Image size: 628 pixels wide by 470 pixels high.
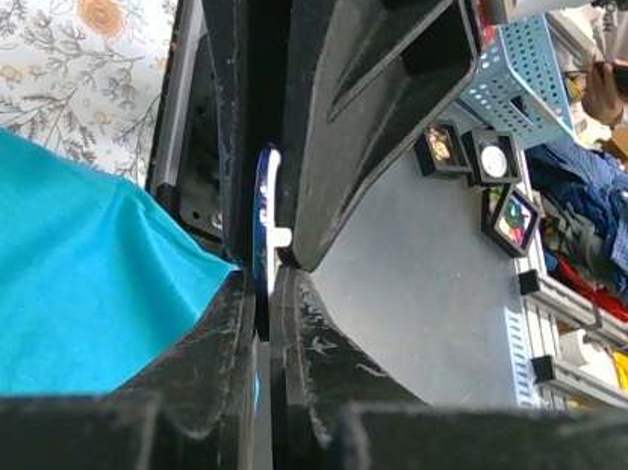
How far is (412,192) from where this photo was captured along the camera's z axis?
0.730 m

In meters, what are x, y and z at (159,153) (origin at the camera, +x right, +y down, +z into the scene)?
(-0.120, -0.063, 0.496)

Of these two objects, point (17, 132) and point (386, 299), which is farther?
point (386, 299)

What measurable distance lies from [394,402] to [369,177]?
0.090 m

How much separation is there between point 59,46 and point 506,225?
56.5 centimetres

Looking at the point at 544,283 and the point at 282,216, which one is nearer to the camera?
the point at 282,216

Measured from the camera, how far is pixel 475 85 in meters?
0.851

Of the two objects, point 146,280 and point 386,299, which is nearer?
point 146,280

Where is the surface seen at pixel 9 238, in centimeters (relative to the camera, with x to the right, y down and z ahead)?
(-18.4, 0.2, 38.3)

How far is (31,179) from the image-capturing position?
401 mm

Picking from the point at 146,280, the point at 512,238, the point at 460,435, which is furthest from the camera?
the point at 512,238

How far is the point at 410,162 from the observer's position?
74.9 cm

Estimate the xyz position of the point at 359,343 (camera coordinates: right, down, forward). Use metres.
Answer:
(0.039, 0.095, 0.579)

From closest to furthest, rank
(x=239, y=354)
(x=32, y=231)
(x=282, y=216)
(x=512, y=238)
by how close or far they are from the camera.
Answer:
(x=239, y=354)
(x=282, y=216)
(x=32, y=231)
(x=512, y=238)

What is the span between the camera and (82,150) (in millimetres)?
449

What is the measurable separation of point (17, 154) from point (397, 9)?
0.318 m

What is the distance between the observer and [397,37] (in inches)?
6.09

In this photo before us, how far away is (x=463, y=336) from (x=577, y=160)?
0.731m

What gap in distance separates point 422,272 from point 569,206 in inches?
26.93

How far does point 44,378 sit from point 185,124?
22.8 centimetres

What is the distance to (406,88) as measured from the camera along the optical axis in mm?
174

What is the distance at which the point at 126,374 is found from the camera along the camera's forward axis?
1.344 feet

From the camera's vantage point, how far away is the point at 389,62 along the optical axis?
0.153 metres
